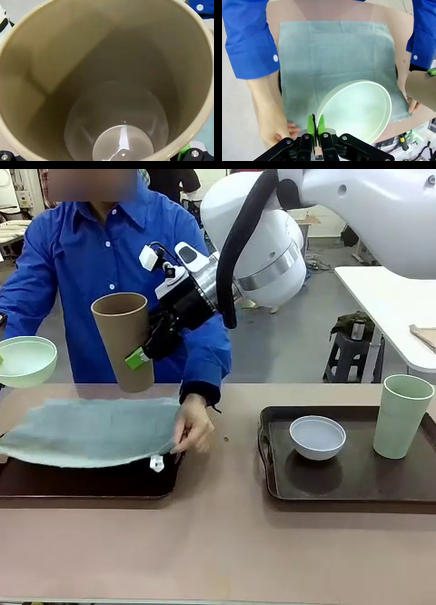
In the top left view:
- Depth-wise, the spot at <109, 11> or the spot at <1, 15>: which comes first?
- The spot at <109, 11> is the nearer one.
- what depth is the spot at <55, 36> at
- That's 12.2 centimetres.
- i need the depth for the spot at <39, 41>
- I'd say 11.6 centimetres.
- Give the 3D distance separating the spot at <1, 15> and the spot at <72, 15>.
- Best guess: 51.8 centimetres.
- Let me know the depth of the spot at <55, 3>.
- Depth: 11.2 centimetres.
